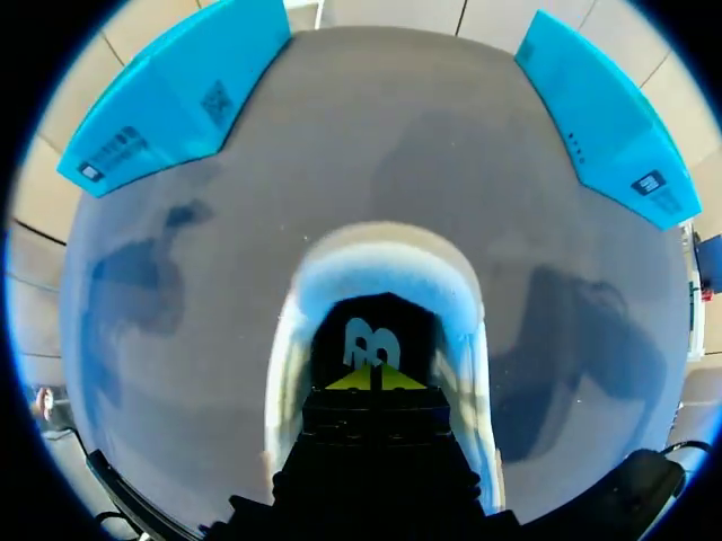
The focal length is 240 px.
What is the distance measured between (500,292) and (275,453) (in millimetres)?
177

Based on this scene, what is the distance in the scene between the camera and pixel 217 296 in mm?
159

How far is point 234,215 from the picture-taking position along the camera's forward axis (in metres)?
0.171

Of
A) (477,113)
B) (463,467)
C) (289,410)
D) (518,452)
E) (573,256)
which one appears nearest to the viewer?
(463,467)

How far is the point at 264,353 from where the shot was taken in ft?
0.506

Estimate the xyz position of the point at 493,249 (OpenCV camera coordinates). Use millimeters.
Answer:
(92, -22, 173)

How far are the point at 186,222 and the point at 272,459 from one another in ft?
0.704

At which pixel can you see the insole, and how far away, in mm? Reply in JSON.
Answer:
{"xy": [389, 321], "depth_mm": 107}

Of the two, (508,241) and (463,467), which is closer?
(463,467)

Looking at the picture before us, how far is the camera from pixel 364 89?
19.9 centimetres

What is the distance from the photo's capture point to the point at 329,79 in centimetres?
20.2

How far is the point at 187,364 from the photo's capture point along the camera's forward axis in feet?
0.486

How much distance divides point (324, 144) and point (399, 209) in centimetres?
9.2

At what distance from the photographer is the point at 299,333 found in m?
0.073

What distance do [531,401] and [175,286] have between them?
0.333 meters

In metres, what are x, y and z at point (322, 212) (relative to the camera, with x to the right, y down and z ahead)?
(-0.042, -0.049, 0.173)

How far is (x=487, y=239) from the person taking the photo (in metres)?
0.174
